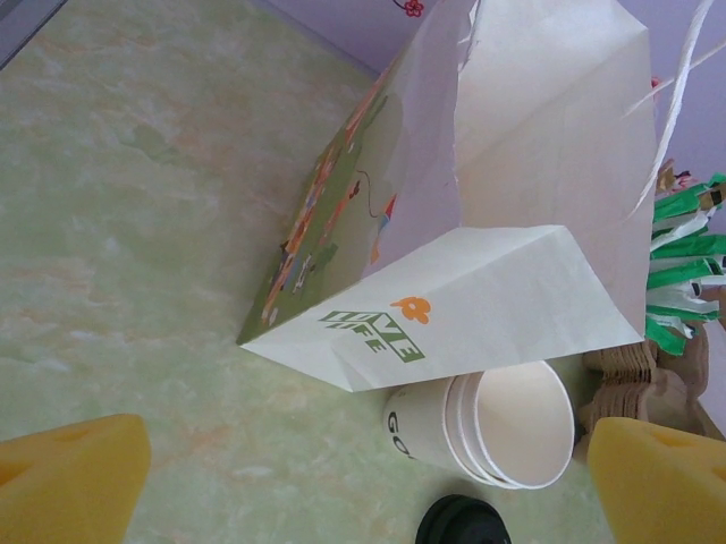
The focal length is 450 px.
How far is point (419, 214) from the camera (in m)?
0.167
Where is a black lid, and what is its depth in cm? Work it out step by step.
Position in the image: (457, 520)
Edge pixels: (423, 519), (500, 519)
Span in pixels = 500 − 423 = 77 px
True span ≈ 6.8 cm
Distance from the camera = focal length × true span ÷ span in pixels = 450 × 6.8 ÷ 77 = 39.7 cm
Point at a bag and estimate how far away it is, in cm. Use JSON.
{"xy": [470, 237], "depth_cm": 15.4}
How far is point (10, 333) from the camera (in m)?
0.295
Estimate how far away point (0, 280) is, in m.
0.302
